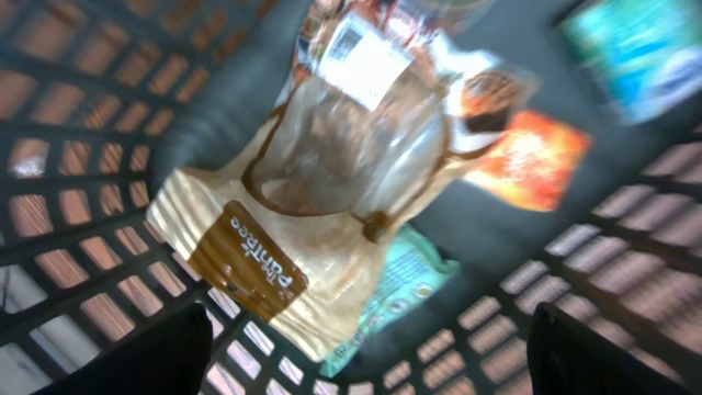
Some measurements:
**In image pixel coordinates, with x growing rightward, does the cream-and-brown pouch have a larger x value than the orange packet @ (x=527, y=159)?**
no

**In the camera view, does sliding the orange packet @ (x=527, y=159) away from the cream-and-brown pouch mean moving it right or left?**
right

